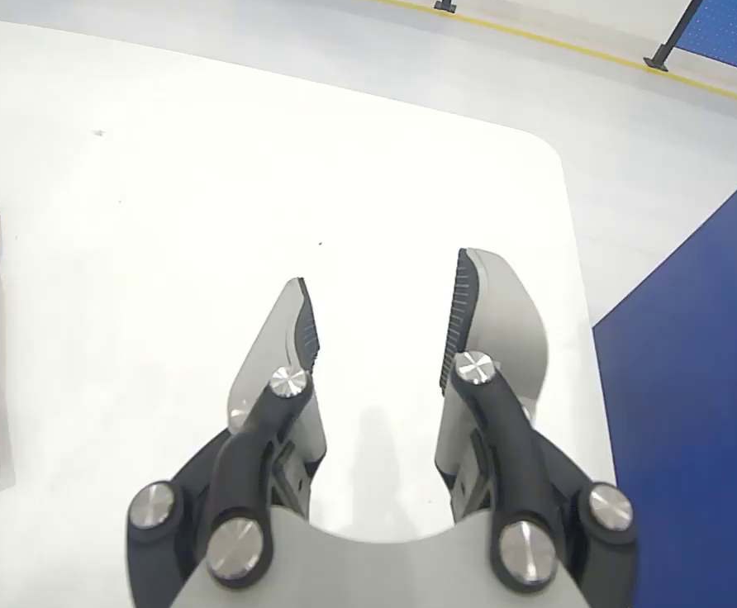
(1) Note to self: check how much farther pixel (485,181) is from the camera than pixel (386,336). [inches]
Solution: Roughly 5 in
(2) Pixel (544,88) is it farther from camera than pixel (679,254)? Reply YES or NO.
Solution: YES
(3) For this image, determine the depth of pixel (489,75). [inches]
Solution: Roughly 85 in
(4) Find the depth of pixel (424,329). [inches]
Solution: Roughly 11 in
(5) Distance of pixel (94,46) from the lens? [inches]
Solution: Roughly 18 in
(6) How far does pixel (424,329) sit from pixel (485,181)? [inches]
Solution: Roughly 8 in
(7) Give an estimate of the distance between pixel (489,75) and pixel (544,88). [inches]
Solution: Roughly 12 in
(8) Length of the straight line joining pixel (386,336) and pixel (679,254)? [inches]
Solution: Roughly 10 in
